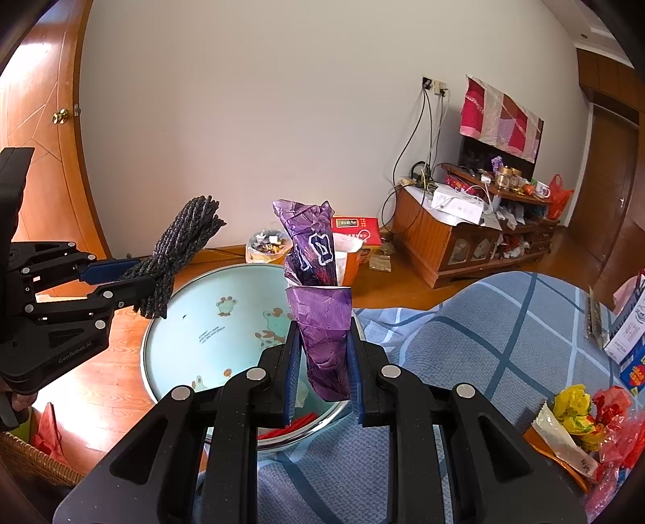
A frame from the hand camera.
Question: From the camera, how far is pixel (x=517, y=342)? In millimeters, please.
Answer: Its depth is about 201 mm.

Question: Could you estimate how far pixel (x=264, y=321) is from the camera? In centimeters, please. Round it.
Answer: Estimated at 35 cm.

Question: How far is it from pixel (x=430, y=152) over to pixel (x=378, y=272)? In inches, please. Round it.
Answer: Around 31 in.

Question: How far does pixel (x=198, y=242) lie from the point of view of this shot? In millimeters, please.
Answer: Estimated at 208 mm.

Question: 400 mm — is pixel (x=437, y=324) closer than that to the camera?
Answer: Yes.

